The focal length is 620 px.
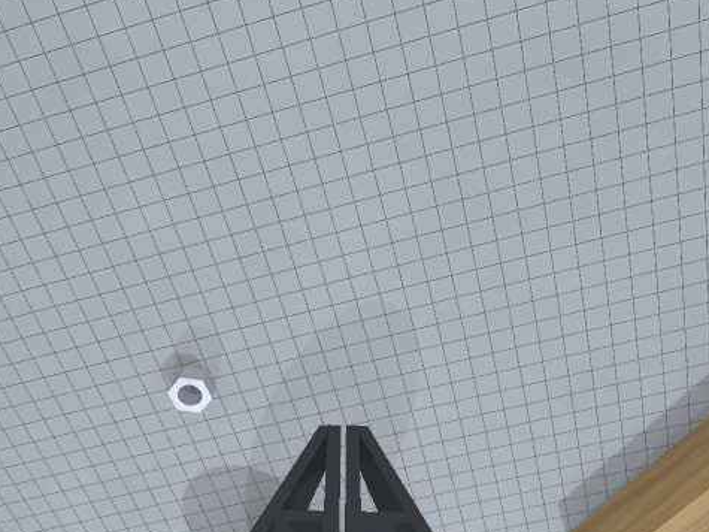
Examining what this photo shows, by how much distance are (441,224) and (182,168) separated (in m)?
0.12

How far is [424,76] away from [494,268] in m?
0.09

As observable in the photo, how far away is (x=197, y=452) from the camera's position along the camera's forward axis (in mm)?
327

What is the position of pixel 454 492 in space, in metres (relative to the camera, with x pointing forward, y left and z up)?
(0.342, -0.056, -0.126)

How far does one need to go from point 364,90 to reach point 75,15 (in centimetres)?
11.9

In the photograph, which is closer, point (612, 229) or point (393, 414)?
point (612, 229)

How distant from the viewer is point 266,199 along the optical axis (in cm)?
27.6

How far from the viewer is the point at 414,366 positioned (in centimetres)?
31.1

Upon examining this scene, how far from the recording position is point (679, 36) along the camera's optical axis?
256 millimetres

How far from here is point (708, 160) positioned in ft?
0.90

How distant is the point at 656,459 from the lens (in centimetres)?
33.7

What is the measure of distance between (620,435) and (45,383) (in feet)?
0.99

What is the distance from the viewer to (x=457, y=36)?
0.832 feet

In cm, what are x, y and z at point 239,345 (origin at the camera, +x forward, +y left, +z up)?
(30.4, 5.7, -4.0)

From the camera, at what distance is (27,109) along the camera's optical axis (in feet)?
0.85

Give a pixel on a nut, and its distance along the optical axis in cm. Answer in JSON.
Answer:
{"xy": [187, 398], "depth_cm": 30.9}
